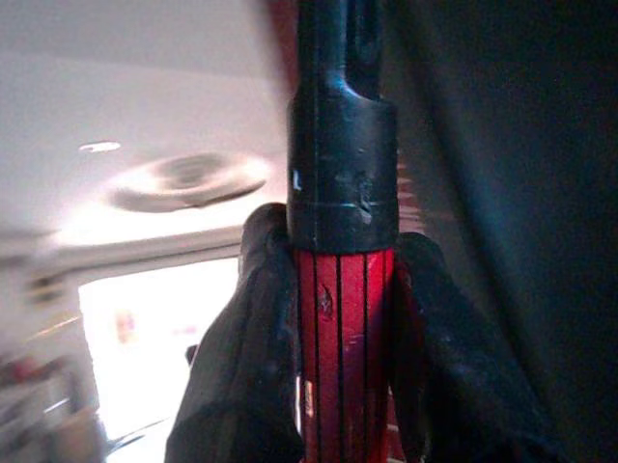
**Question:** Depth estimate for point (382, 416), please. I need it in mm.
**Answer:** 82 millimetres.

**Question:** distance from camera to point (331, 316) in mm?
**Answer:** 74 millimetres.

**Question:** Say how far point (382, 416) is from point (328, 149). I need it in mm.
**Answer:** 56 millimetres.

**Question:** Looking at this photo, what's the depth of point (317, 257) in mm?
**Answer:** 73 millimetres.

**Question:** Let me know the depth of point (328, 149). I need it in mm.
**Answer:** 69 millimetres.

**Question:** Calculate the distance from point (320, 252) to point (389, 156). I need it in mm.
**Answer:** 22 millimetres.

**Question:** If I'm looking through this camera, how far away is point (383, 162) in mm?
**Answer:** 72 millimetres.

